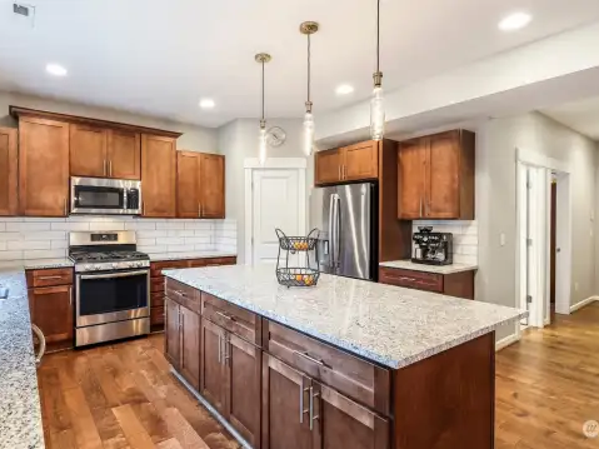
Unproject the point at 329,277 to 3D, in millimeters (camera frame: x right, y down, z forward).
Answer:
(213, 391, 2788)

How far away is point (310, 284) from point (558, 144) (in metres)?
4.55

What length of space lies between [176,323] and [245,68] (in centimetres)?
219

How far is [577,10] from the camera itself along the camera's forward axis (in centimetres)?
241

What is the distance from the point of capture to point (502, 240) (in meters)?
4.00

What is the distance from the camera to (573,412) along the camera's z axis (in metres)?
2.74

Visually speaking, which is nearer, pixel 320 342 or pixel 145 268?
pixel 320 342

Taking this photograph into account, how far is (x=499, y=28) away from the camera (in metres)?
2.60

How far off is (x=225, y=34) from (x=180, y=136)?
7.88 ft

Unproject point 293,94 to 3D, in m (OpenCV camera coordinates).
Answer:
(-0.08, -1.34, 3.82)

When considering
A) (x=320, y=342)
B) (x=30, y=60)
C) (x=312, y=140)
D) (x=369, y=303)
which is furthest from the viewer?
(x=30, y=60)

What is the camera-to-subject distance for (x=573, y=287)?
18.5ft

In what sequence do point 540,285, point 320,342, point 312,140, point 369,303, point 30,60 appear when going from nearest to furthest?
point 320,342 → point 369,303 → point 312,140 → point 30,60 → point 540,285

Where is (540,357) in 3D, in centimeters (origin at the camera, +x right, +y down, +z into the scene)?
(230, 127, 378)

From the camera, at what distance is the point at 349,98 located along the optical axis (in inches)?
157

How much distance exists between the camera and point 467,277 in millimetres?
3774

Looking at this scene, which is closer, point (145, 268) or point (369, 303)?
point (369, 303)

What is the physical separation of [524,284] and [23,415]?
510 centimetres

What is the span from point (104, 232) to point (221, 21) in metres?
2.84

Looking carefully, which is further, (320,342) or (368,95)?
(368,95)

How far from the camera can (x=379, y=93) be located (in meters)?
1.92

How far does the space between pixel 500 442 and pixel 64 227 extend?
170 inches

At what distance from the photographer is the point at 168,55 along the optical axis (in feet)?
9.43
